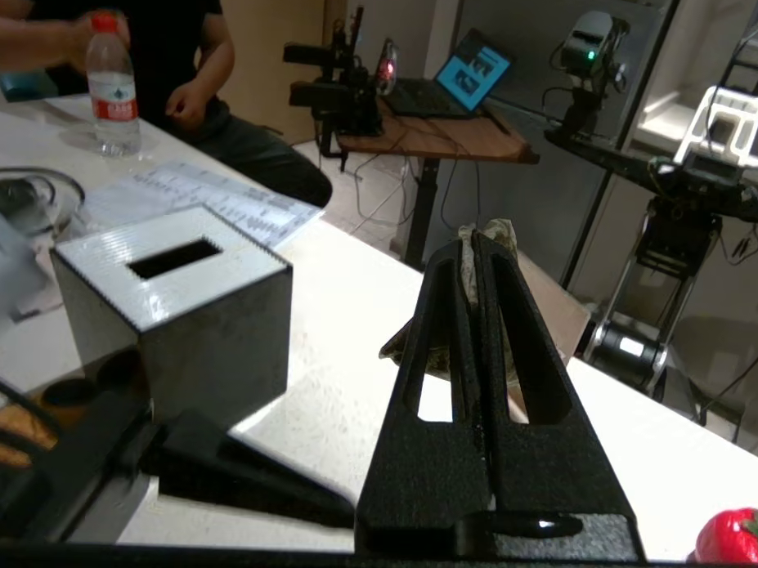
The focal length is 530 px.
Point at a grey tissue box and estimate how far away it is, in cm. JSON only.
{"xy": [188, 306], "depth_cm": 39.6}
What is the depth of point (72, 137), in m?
0.908
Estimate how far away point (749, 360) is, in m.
1.521
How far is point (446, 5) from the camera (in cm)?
170.5
